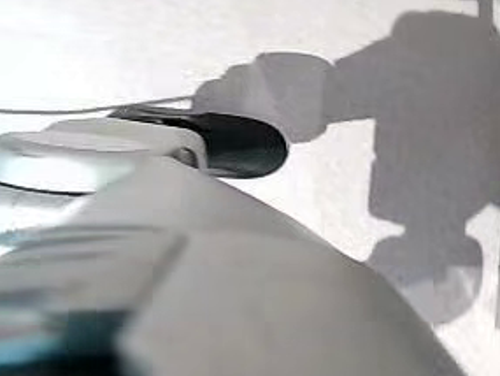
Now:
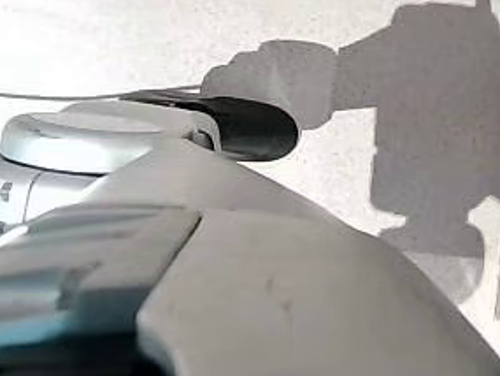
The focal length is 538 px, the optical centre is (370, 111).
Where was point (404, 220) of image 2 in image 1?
[401, 229]
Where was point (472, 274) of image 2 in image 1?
[471, 284]
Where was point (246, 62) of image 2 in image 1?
[236, 76]
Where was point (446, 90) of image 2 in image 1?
[439, 97]
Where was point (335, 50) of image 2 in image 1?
[331, 61]
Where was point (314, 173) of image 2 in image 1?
[306, 186]
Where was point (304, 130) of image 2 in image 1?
[294, 145]
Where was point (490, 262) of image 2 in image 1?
[488, 271]
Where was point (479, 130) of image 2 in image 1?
[475, 137]
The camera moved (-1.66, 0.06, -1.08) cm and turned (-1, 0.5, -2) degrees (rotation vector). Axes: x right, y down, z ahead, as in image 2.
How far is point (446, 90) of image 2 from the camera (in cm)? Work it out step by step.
In image 1: (439, 97)
Lens distortion: small
Without the rotation = (439, 97) rotated by (1, -0.5, 2) degrees = (435, 90)
Disparity in x = 435 − 446 = -11 px
Pixels from centre = 435 − 370 = 65 px
Depth = (focal length × move right − pixels from centre × move ahead) ÷ disparity = (538 × (-1.66) − 65 × (-1.08)) ÷ (-11) = (-893.08 − (-70.2)) ÷ (-11) = -822.88 ÷ (-11) = 74.8 cm
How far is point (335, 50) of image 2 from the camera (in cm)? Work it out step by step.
In image 1: (331, 61)
Lens distortion: small
Without the rotation = (331, 61) rotated by (1, -0.5, 2) degrees = (328, 50)
Disparity in x = 328 − 335 = -7 px, too small to triangulate
Depth by eye ≈ 71.0 cm
